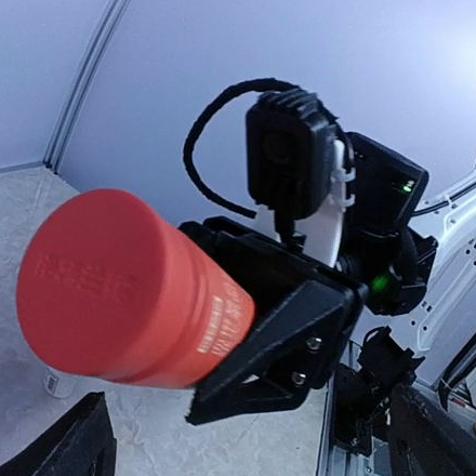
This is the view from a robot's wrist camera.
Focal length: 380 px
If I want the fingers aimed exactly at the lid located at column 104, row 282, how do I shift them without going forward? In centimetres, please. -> 3.3cm left, 3.9cm up
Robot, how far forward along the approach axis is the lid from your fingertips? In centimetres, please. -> approximately 0.6cm
